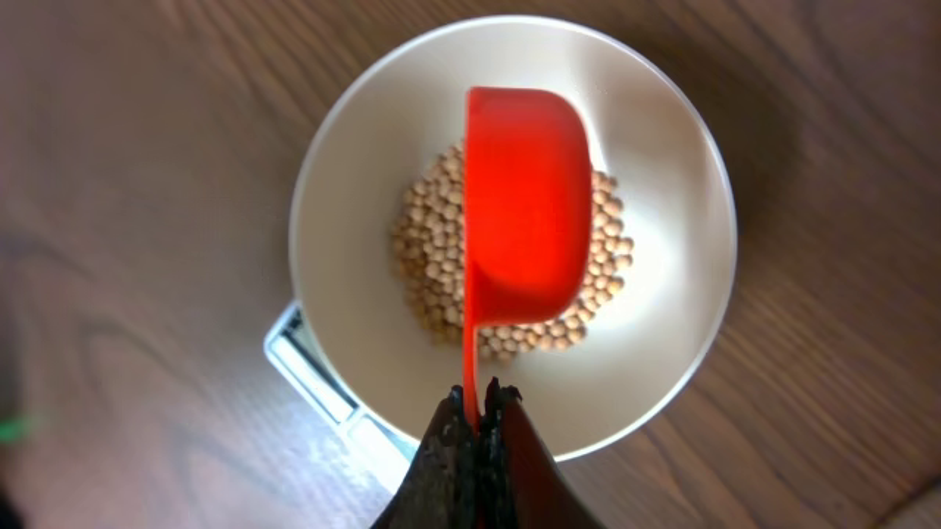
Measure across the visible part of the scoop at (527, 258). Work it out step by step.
Physical size ≈ 2.4 cm
Opposite edges: (465, 258), (586, 259)
Size in the image = √((586 − 465)² + (259 − 258)²) = 121 px
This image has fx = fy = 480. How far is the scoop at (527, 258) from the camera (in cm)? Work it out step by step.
Depth = focal length × physical size / size in the image = 480 × 2.4 / 121 = 9.5 cm
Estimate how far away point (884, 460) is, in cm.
23.8
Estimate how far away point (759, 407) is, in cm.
25.0
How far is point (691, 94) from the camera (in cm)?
25.4
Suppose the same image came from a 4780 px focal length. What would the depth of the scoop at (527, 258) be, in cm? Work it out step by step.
Depth = focal length × physical size / size in the image = 4780 × 2.4 / 121 = 94.8 cm
